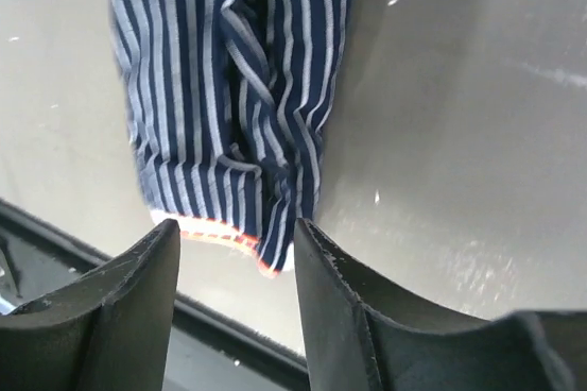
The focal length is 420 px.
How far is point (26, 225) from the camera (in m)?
0.343
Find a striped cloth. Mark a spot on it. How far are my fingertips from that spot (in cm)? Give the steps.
Where the fingertips would meet: pixel (236, 227), depth ≈ 14.9 cm
Striped cloth: pixel (231, 1), depth ≈ 12.1 cm
Ahead = object depth - fingertip depth = 12.1 - 14.9 = -2.8 cm
Right of the fingertips ≈ -0.1 cm
Down from the fingertips ≈ -6.9 cm
Distance = sqrt(ahead^2 + right^2 + down^2) = sqrt((-2.8)^2 + (-0.1)^2 + (-6.9)^2) = 7.4 cm
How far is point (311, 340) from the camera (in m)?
0.109
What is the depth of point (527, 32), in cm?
11.3
